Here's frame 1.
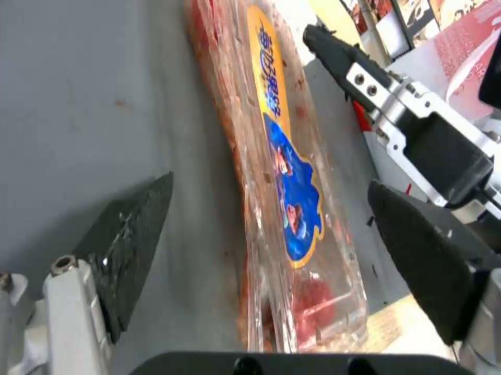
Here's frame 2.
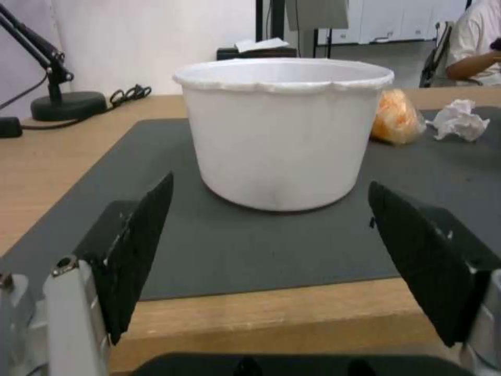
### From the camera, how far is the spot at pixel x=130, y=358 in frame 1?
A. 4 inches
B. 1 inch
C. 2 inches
A. 4 inches

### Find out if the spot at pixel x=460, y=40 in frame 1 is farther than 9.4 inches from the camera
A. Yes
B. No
A. Yes

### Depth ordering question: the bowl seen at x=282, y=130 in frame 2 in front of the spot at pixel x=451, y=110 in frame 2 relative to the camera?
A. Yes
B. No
A. Yes

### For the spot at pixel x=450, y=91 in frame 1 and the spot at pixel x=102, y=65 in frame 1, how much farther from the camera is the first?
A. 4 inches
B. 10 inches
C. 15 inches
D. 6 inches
D. 6 inches

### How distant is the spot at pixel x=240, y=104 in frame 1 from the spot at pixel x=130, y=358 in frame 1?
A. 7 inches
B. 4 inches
B. 4 inches

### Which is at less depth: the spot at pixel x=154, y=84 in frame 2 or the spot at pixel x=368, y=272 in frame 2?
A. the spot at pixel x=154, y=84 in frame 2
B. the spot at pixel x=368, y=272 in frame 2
B. the spot at pixel x=368, y=272 in frame 2

